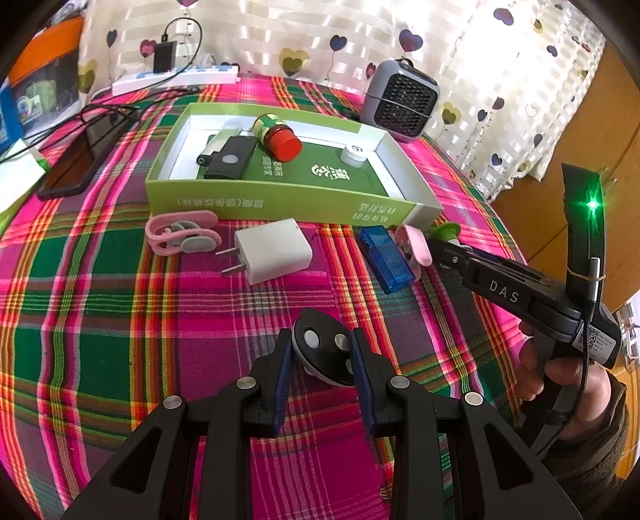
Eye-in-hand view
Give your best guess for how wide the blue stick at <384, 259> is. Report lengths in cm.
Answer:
about 2.6 cm
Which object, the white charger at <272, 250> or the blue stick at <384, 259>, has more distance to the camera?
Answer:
the blue stick
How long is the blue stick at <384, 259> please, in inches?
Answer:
about 2.1 in
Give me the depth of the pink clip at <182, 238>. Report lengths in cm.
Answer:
about 12.9 cm
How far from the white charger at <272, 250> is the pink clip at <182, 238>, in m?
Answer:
about 0.056 m
